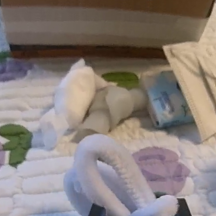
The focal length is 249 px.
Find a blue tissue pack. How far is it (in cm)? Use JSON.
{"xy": [166, 99], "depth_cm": 21.0}
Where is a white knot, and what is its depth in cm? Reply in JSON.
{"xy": [114, 178], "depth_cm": 11.9}
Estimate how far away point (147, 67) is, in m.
0.262
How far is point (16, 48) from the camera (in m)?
0.235
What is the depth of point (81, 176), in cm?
11.1
